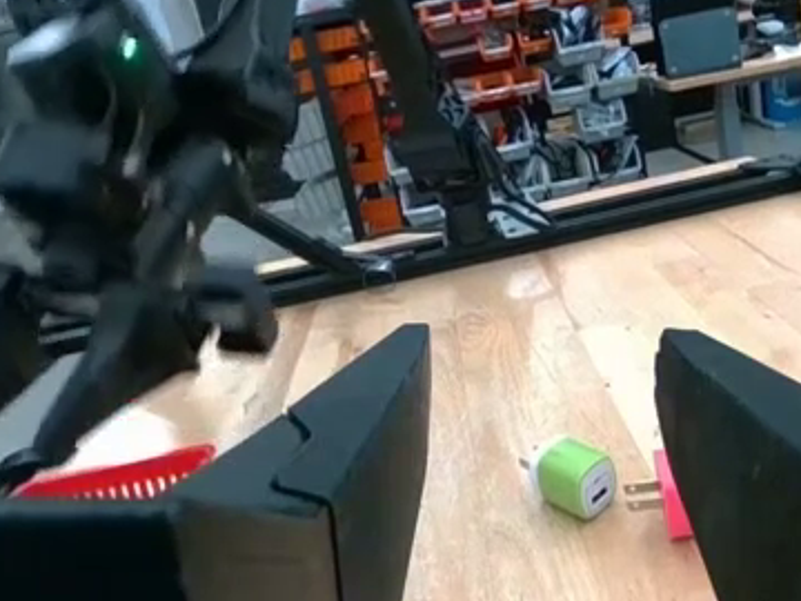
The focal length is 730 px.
For alignment with the green charger @ <568, 468>, is a left correction of the hand required? -> nope
State whether the pink charger @ <653, 495> appears left or right of the gripper. -> Looks like right.
Along the gripper's pointing direction, how far is the fingertip plane from the pink charger @ <653, 495>? -> Around 197 millimetres forward.
Please report the up or down distance, in the wrist camera image, between the gripper's pointing line and the green charger @ <568, 468>. -> 181 millimetres down relative to the gripper axis.
